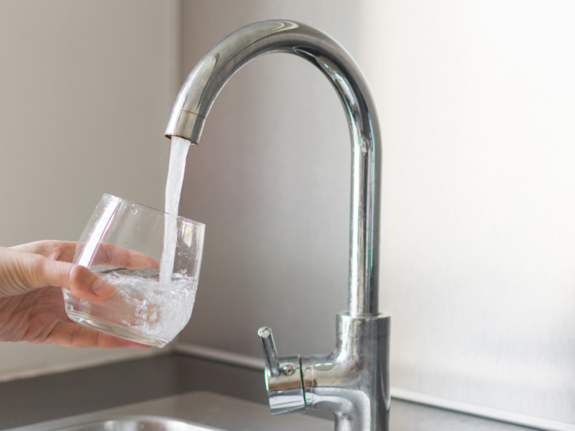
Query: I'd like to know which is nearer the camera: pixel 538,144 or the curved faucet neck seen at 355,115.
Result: The curved faucet neck seen at 355,115
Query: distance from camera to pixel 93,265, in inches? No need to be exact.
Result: Around 25 in
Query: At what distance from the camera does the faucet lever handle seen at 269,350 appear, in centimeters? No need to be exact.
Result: Around 70 cm
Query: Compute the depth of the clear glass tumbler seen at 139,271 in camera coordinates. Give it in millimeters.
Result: Around 634 mm
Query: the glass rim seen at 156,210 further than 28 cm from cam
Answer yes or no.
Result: Yes
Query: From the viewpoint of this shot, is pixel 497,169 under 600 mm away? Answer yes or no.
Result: No
